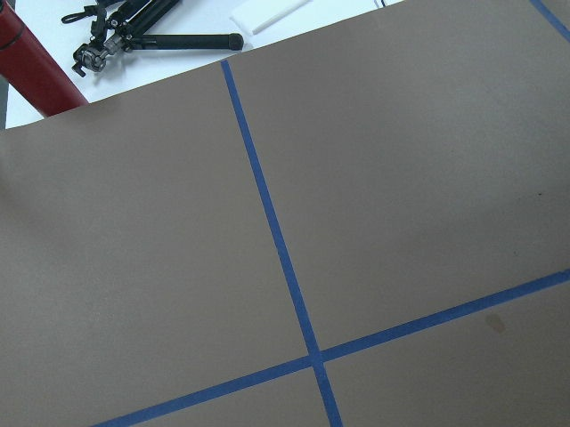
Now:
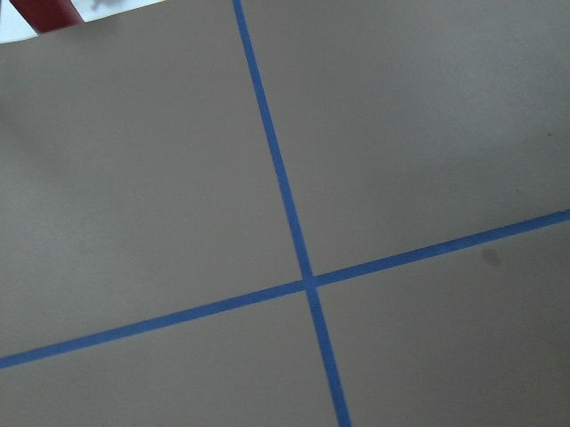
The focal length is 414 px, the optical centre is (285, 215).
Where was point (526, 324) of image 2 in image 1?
[535, 390]
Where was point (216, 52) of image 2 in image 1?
[214, 129]
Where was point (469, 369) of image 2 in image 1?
out of view
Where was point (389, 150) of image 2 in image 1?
[386, 218]
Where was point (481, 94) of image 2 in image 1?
[470, 157]
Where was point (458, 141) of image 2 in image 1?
[452, 206]
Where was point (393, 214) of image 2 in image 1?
[394, 283]
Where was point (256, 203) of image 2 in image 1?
[259, 277]
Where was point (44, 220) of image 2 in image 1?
[53, 304]
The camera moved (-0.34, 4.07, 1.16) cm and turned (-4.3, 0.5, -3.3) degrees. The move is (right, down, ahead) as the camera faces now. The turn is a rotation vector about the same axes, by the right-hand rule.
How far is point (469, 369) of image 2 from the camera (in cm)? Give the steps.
Same point in image 1: out of view, so can't triangulate
Depth by eye ~ 32.9 cm
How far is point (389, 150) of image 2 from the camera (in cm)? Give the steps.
Same point in image 1: (386, 218)
Lens distortion: small
With the camera's turn undone = (386, 218) rotated by (4.3, -0.5, 3.3) degrees = (383, 193)
Parallax in y = 193 - 150 = 43 px
Pixels from centre = 193 - 215 = -22 px
Depth = (focal length * move down - pixels from centre * move ahead) / parallax = (414 * 4.07 - (-22) * 1.16) / 43 = (1684.98 - (-25.52)) / 43 = 1710.5 / 43 = 39.8 cm
